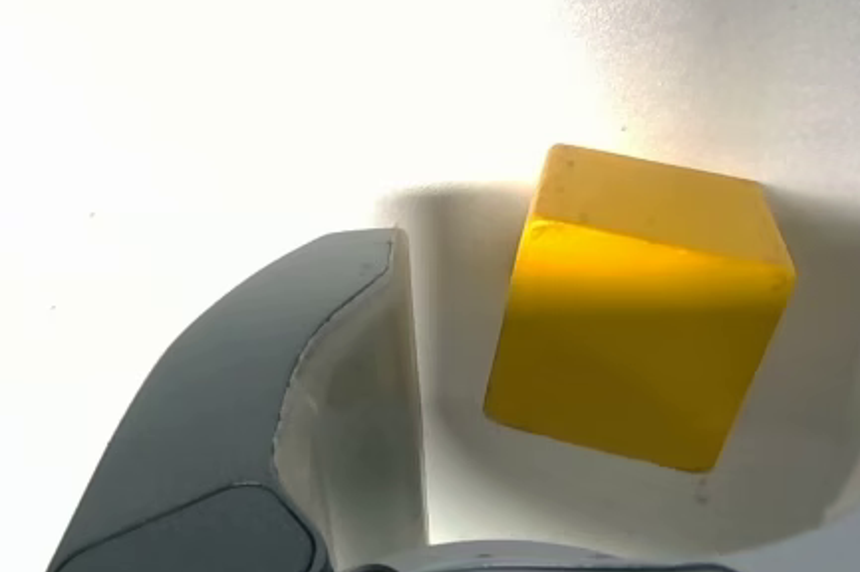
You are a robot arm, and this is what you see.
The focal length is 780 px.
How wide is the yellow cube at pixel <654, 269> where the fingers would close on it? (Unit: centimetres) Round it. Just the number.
4

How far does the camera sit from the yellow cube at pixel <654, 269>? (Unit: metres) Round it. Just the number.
0.12

